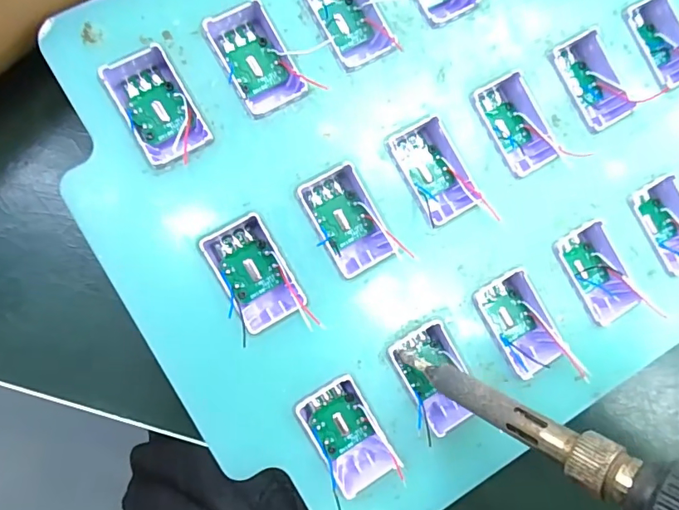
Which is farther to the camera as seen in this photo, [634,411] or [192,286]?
[634,411]

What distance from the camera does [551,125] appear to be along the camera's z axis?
0.510 ft

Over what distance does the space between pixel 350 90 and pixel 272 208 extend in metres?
0.044

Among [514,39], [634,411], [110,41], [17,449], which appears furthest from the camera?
[17,449]

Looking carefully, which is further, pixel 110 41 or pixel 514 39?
pixel 514 39

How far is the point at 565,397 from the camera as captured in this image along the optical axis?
15.1 cm

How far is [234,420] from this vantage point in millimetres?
136

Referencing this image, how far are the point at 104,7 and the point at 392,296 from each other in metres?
0.118

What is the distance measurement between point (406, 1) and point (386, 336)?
105 millimetres

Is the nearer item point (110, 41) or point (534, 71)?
point (110, 41)

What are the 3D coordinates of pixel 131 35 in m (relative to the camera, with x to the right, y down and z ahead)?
(-0.059, -0.063, 0.135)

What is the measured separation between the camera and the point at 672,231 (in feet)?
0.552

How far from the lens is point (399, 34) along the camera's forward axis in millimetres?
149

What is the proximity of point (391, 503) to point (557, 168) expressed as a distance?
0.117 meters

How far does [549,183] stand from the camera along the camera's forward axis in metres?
0.155

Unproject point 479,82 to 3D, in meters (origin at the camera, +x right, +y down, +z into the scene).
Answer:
(0.045, -0.055, 0.152)

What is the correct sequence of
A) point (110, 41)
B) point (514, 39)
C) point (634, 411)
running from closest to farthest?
point (110, 41), point (514, 39), point (634, 411)

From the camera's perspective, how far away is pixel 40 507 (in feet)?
3.710

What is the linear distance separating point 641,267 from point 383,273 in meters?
0.088

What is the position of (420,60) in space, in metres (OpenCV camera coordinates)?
(0.026, -0.061, 0.149)

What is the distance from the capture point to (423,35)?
0.493 ft

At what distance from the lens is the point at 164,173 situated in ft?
0.445

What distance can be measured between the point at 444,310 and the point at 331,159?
5.8cm
